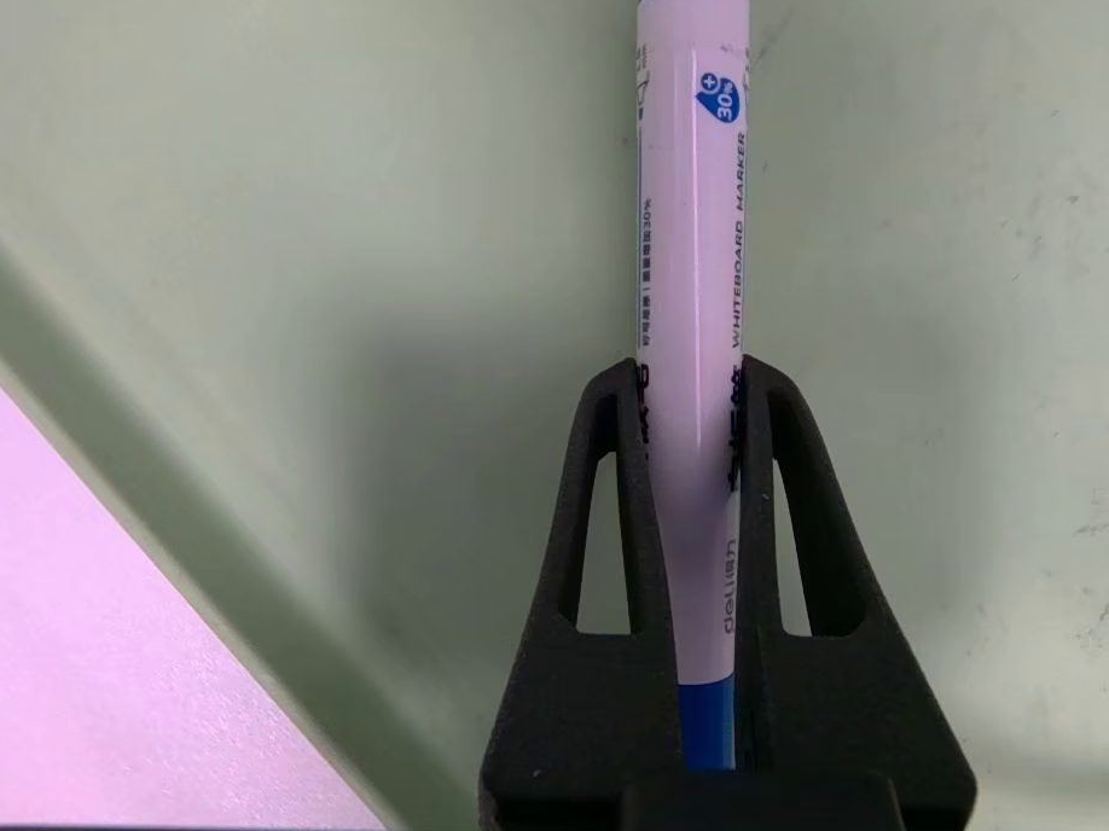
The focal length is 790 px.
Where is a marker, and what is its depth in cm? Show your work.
Location: (692, 284)
Opposite edges: (642, 376), (739, 376)
Span in pixels = 739 − 642 = 97 px
Actual span ≈ 1.3 cm
Distance = focal length × actual span / span in pixels = 790 × 1.3 / 97 = 10.6 cm
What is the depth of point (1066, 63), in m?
0.129
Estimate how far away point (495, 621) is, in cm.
13.1
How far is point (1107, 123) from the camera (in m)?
0.130
